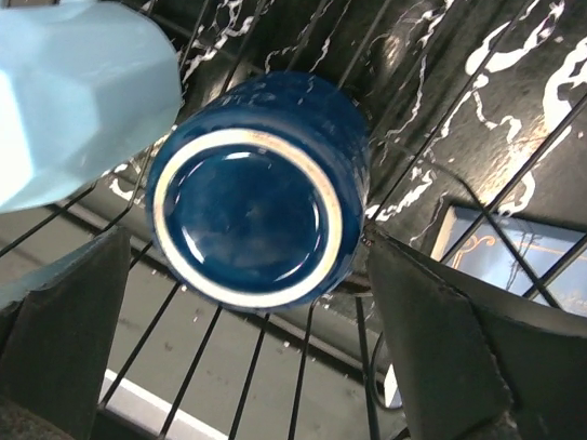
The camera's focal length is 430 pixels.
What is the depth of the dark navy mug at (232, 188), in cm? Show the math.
True size ~ 7.8 cm
Endpoints: (148, 185), (365, 195)
Size in the image = sqrt((365 - 148)**2 + (195 - 185)**2) = 217 px
Distance from the camera = focal length * true size / size in the image = 430 * 7.8 / 217 = 15.5 cm
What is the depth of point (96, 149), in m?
0.164
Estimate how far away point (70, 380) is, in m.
0.102
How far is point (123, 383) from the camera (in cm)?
36.2
